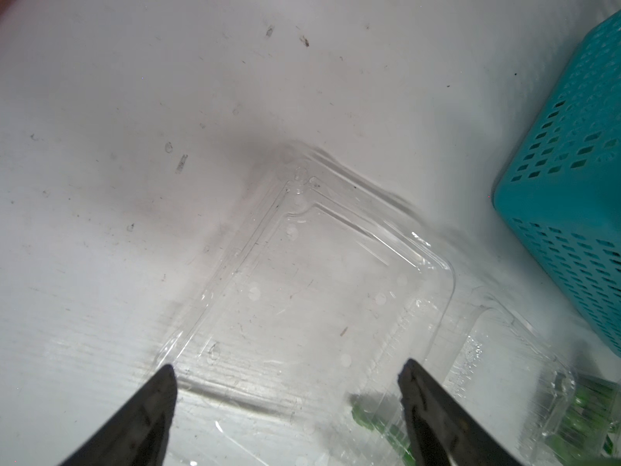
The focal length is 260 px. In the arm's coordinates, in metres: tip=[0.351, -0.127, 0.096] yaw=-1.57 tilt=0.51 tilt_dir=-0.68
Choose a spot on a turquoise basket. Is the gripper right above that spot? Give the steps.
Turquoise basket: at (576, 193)
Where the gripper would land: (243, 302)
Offset right in the picture ≈ 0.202 m
Offset up in the picture ≈ 0.065 m
Picture right, in the arm's axes = (cos(yaw), sin(yaw)) = (cos(-1.57), sin(-1.57)) = (0.001, -1.000)
Picture up, in the arm's axes = (-sin(yaw), cos(yaw)) = (1.000, 0.001)
Move = offset right × picture right + offset up × picture up = 0.202 × (0.001, -1.000) + 0.065 × (1.000, 0.001) = (0.065, -0.202) m
Target = tip + move = (0.351, -0.127) + (0.065, -0.202) = (0.416, -0.329) m
Distance to move = √(0.065² + (-0.202)²) = 0.212 m
Lined up (within 0.02 m)? 0.212 ≥ 0.02, so no
